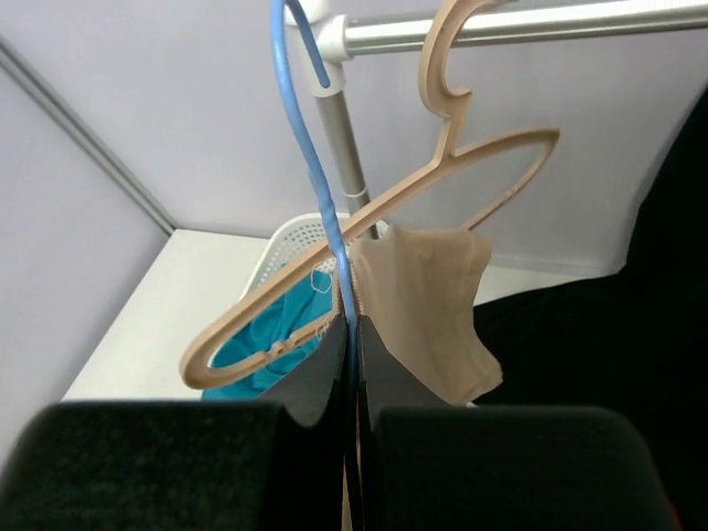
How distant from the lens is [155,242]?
101.5cm

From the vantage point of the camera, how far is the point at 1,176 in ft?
2.334

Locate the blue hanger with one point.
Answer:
(328,210)

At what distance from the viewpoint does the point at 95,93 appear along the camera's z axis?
71.4 centimetres

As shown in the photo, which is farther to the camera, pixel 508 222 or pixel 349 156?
pixel 508 222

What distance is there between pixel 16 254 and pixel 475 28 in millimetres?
847

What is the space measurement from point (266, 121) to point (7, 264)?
52.2 cm

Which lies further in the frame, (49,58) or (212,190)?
(212,190)

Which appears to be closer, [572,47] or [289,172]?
[572,47]

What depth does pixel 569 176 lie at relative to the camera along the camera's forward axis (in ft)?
1.820

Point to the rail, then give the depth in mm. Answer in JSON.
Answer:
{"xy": [520, 24], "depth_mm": 217}

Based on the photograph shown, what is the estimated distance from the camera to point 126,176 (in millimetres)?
895

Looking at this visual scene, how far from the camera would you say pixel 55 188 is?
793mm

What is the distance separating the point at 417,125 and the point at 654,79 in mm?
257

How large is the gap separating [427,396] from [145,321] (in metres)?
0.920

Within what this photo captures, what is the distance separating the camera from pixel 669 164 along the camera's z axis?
1.543 ft

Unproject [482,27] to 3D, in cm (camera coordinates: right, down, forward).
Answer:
(6.4, -12.6, 22.3)

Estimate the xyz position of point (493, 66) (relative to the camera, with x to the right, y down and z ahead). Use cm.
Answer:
(14.6, -21.8, 46.4)

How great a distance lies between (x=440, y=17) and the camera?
21.8 cm
